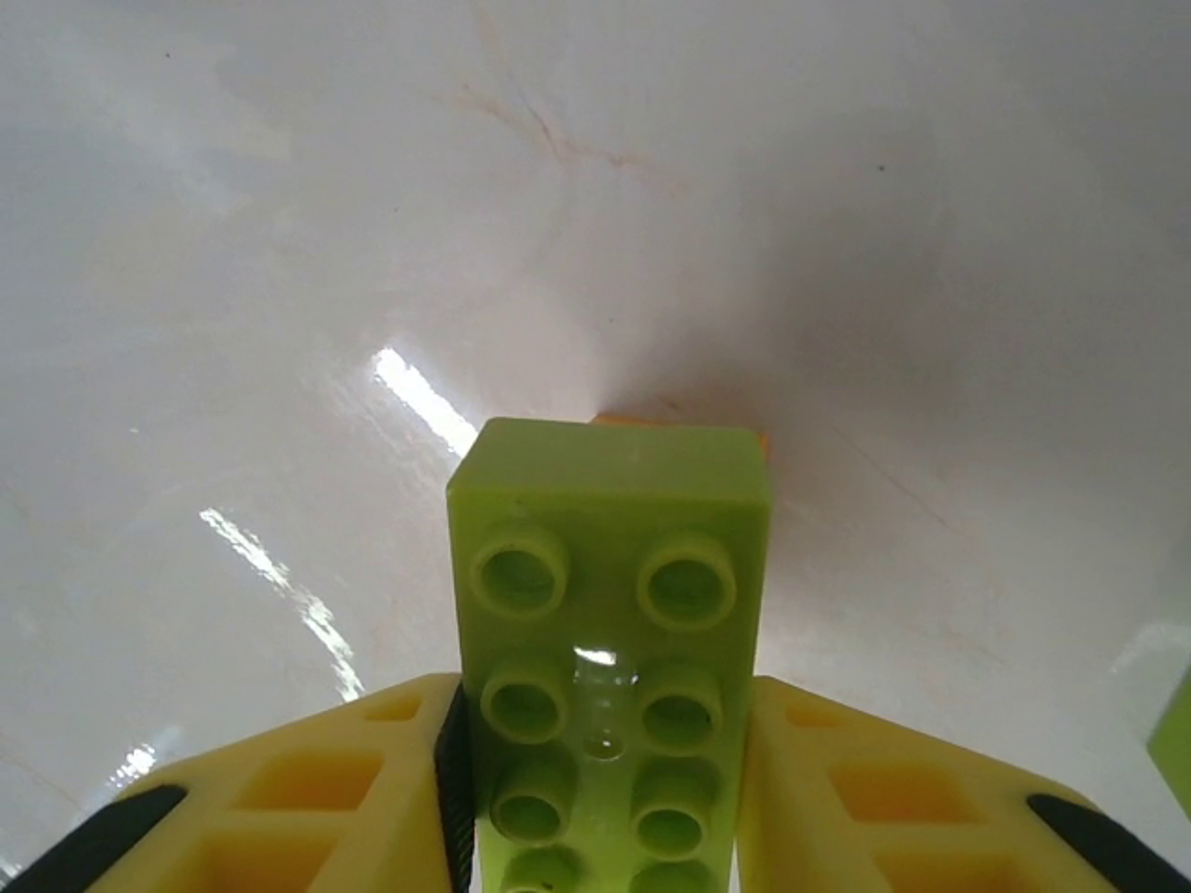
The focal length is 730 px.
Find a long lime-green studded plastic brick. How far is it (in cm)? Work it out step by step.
Location: (609, 544)
Opposite edges: (462, 655), (752, 655)
Span in the image = 752 - 462 = 290 px
Actual span ≈ 3.1 cm
Distance from the camera = focal length × actual span / span in the image = 730 × 3.1 / 290 = 7.8 cm
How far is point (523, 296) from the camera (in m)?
0.133
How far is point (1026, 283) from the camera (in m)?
0.110
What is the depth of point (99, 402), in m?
0.170
